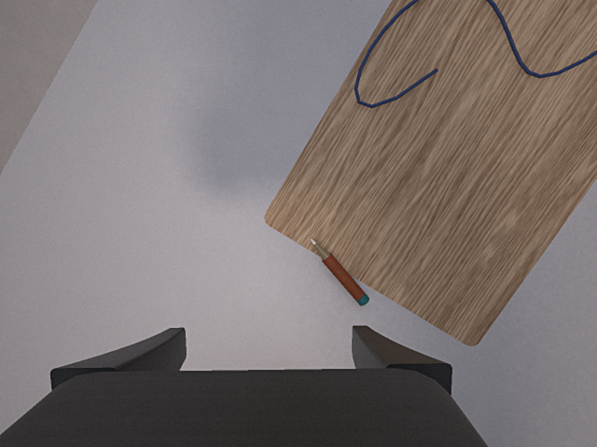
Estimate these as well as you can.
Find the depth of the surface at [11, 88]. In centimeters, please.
105
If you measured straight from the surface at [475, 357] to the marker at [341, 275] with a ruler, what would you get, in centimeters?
17
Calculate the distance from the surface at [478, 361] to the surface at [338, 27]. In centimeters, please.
37
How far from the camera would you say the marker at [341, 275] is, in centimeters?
34
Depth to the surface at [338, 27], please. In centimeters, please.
33
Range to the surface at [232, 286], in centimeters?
36
